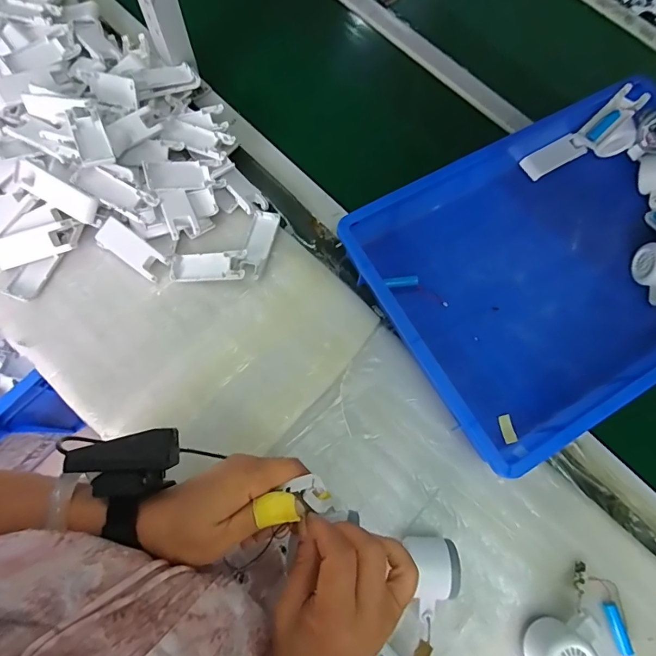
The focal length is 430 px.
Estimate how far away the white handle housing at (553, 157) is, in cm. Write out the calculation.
Edges: (528, 177), (585, 145)
True size ≈ 10.0 cm
Apparent size = √((585 - 528)² + (177 - 145)²) = 65 px
Distance = focal length · true size / apparent size = 430 · 10.0 / 65 = 66.2 cm
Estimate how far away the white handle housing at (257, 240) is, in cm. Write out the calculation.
Edges: (277, 213), (254, 278)
True size ≈ 9.6 cm
Apparent size = √((277 - 254)² + (278 - 213)²) = 69 px
Distance = focal length · true size / apparent size = 430 · 9.6 / 69 = 59.8 cm
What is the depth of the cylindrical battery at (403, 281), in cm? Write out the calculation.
Edges: (384, 283), (419, 280)
True size ≈ 4.7 cm
Apparent size = √((419 - 384)² + (283 - 280)²) = 35 px
Distance = focal length · true size / apparent size = 430 · 4.7 / 35 = 57.7 cm
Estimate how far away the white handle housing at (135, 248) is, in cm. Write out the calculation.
Edges: (105, 221), (167, 264)
True size ≈ 10.2 cm
Apparent size = √((167 - 105)² + (264 - 221)²) = 75 px
Distance = focal length · true size / apparent size = 430 · 10.2 / 75 = 58.5 cm
